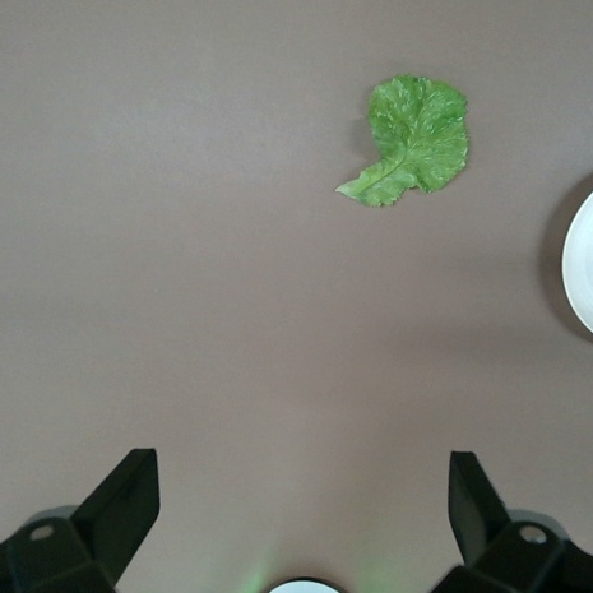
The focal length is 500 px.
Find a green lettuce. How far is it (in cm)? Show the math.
Pixel: (416, 114)
Edges: (391, 203), (435, 82)
Apparent size = sqrt((435 - 391)^2 + (203 - 82)^2) = 129 px
Physical size ≈ 14.1 cm
Depth = focal length * physical size / apparent size = 500 * 14.1 / 129 = 54.7 cm
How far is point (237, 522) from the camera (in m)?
0.68
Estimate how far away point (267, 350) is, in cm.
62.8
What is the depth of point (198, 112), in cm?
57.2
